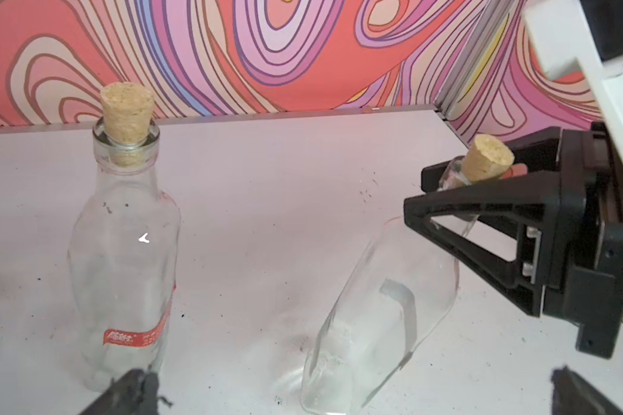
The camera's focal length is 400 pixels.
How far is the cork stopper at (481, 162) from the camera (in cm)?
19.6
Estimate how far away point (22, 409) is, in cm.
31.6
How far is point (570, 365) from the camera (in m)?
0.531
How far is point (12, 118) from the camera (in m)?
0.509
